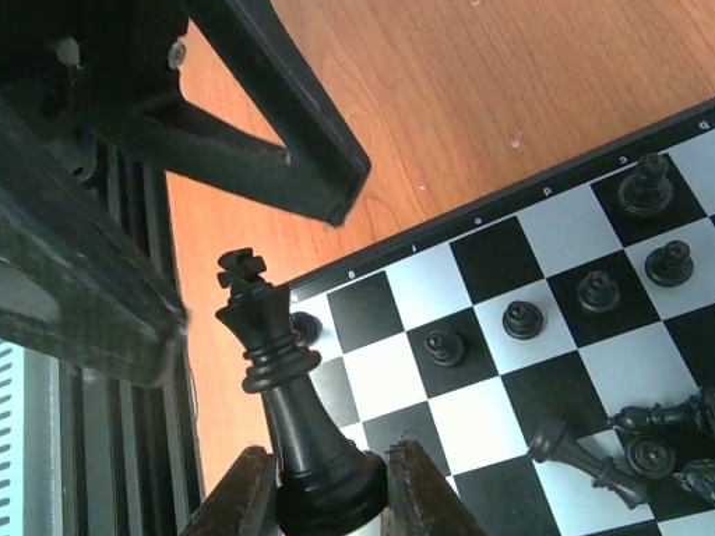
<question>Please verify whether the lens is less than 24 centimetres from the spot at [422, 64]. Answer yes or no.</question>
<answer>No.</answer>
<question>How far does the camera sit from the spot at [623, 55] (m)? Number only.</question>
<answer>0.27</answer>
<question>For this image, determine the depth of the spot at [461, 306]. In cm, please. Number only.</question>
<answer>24</answer>
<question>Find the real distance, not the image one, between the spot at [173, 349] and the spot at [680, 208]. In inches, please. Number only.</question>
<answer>9</answer>
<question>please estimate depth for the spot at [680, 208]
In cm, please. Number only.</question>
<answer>22</answer>
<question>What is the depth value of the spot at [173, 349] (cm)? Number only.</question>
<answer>7</answer>
